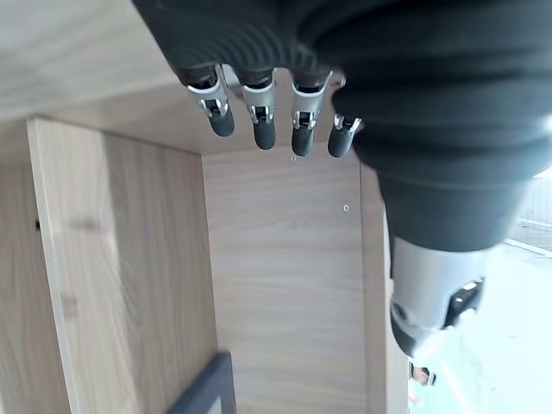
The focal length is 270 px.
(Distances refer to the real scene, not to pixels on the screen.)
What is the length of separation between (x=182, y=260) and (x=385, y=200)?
1.714ft

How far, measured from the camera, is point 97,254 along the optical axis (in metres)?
0.37

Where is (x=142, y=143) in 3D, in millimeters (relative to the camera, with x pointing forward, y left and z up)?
(449, 232, 127)

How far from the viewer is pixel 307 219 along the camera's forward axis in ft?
1.91

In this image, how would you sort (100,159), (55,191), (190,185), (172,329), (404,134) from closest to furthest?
(404,134) → (55,191) → (100,159) → (172,329) → (190,185)

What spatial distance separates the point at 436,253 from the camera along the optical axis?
72 mm

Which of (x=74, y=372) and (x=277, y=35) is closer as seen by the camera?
(x=277, y=35)

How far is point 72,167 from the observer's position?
0.34m

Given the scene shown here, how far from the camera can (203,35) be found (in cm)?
7.3

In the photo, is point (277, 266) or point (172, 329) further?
point (277, 266)

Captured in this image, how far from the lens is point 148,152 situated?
1.515ft

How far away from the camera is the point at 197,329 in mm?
582

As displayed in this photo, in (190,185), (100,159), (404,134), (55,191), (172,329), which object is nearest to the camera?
(404,134)

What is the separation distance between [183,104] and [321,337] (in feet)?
1.73

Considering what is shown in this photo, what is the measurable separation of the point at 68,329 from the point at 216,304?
1.142ft

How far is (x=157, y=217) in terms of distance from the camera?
0.48 metres

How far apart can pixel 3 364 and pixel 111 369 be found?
0.40 metres

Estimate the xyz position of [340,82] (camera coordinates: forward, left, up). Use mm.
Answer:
(291, -60, 147)

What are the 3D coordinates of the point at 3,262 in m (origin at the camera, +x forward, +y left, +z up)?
(0.564, 0.586, -0.089)

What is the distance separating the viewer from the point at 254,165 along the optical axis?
594 mm

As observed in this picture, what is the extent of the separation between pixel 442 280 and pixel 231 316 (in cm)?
63.8

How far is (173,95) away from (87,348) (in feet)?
1.09

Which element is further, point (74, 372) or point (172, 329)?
point (172, 329)
